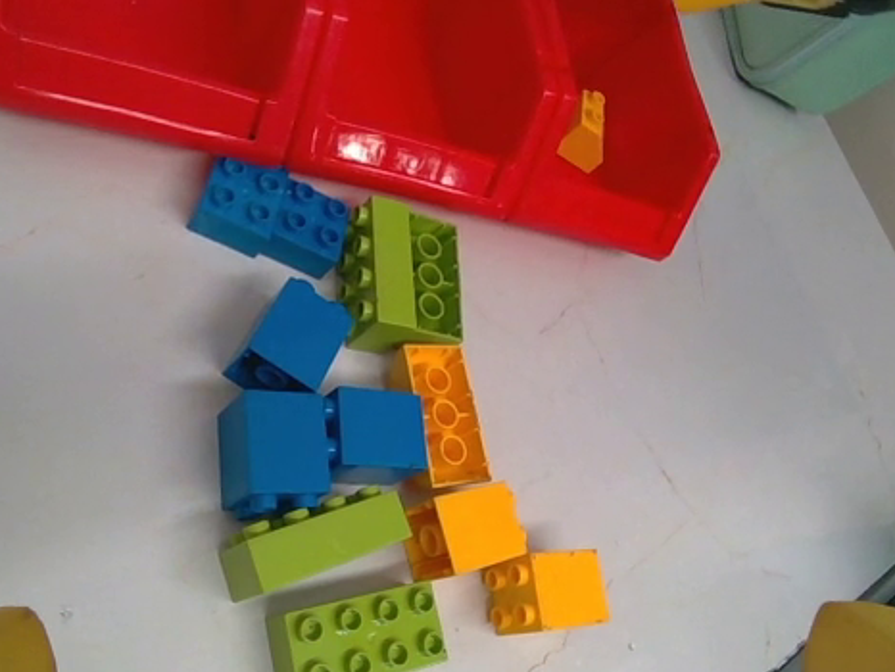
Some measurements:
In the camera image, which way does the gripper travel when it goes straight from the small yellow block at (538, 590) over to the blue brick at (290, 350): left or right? Left.
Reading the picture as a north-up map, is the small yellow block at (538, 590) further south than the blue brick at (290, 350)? Yes.
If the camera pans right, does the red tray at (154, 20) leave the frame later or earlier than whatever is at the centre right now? Earlier.
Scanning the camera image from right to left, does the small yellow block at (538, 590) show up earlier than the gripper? Yes.
